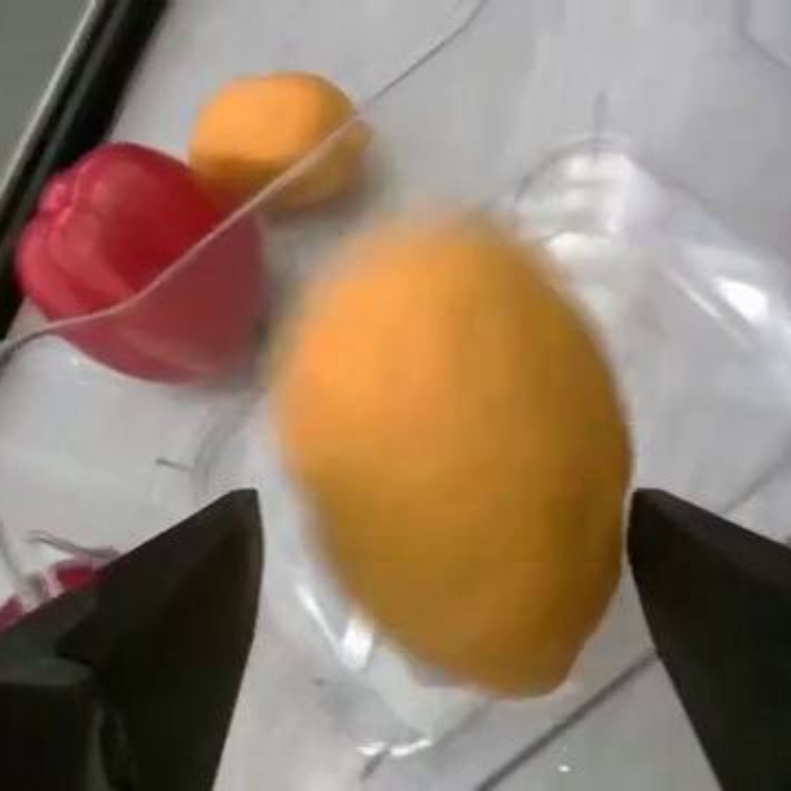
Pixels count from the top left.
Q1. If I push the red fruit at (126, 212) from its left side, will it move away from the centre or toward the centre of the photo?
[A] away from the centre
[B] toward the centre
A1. B

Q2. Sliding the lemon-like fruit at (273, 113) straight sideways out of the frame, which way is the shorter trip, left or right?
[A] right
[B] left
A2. B

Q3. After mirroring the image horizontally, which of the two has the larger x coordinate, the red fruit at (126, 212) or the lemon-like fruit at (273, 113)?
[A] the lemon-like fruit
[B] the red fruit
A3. B

